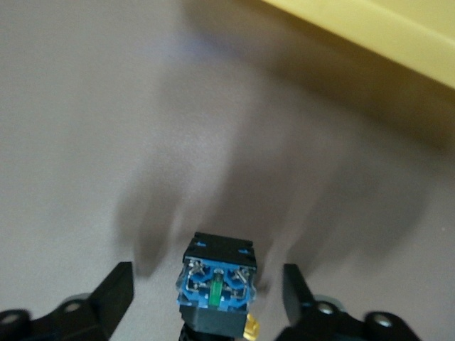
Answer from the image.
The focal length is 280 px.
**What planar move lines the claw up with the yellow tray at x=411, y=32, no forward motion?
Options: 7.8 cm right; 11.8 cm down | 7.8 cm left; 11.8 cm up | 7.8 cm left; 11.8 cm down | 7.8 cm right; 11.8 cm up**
7.8 cm right; 11.8 cm up

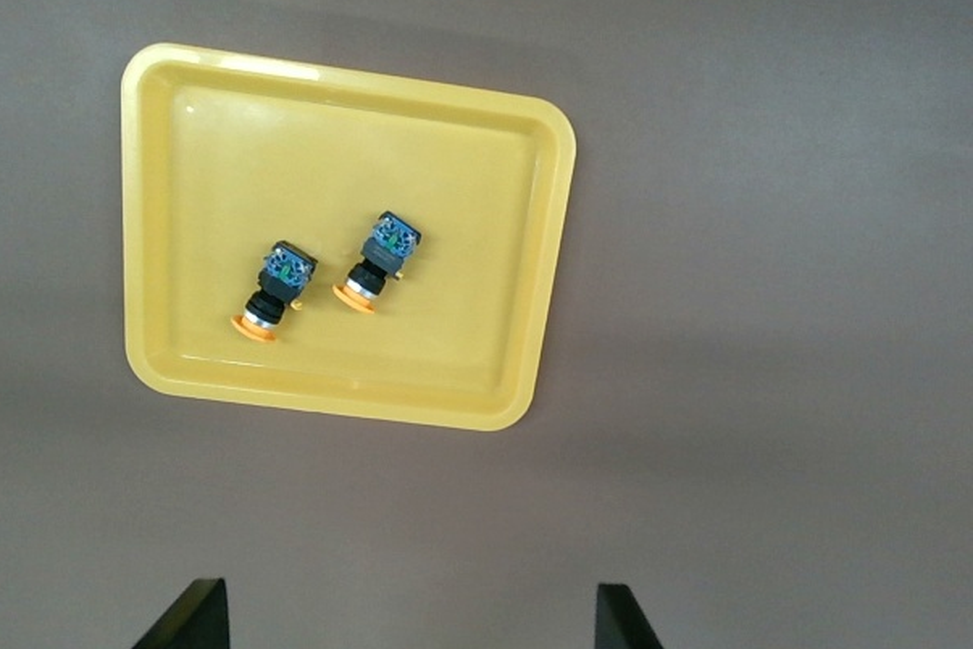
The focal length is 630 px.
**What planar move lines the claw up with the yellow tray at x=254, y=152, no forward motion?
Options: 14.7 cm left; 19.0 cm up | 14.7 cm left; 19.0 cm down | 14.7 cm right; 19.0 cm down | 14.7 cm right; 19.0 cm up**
14.7 cm left; 19.0 cm up

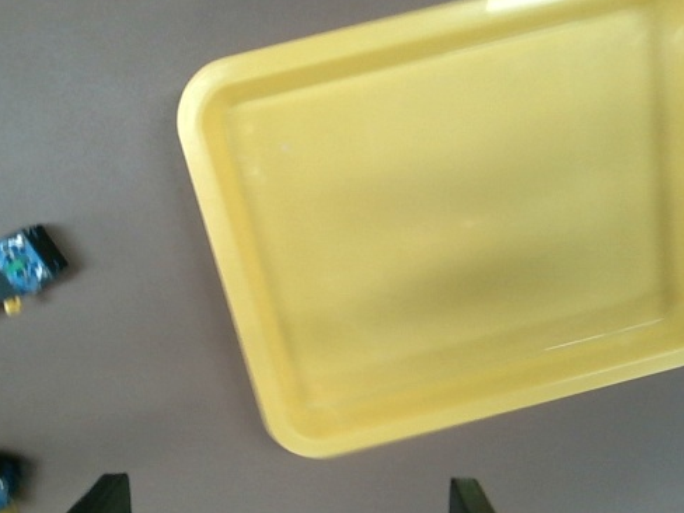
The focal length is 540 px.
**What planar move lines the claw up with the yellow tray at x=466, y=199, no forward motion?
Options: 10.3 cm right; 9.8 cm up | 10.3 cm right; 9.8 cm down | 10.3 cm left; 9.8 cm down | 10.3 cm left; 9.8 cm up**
10.3 cm right; 9.8 cm up

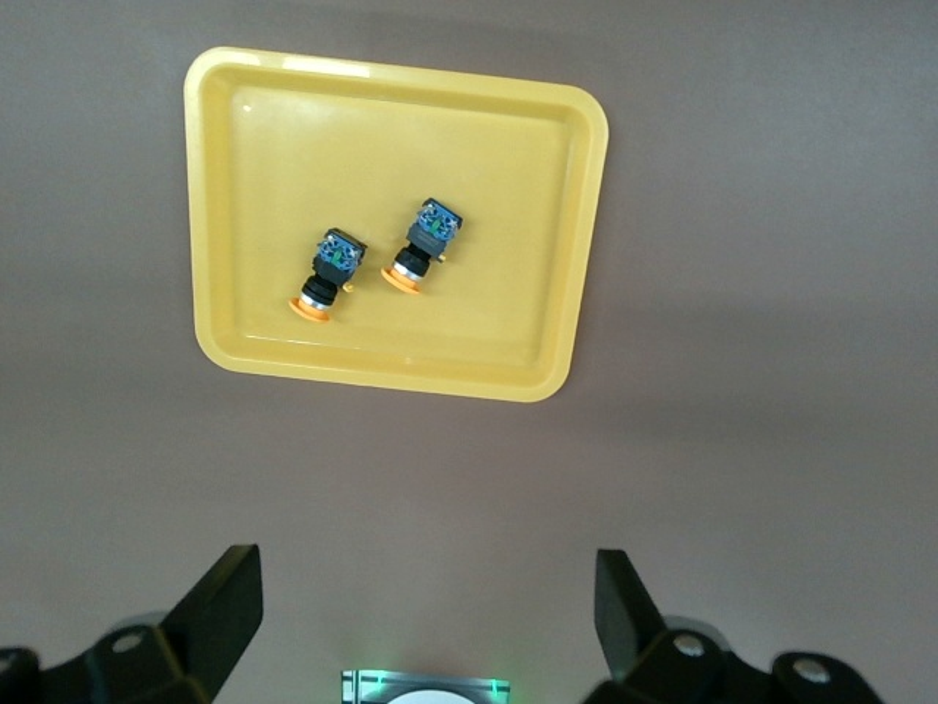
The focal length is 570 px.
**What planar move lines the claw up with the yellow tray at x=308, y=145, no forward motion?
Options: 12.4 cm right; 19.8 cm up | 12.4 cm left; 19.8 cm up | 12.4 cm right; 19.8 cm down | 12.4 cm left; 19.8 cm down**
12.4 cm left; 19.8 cm up

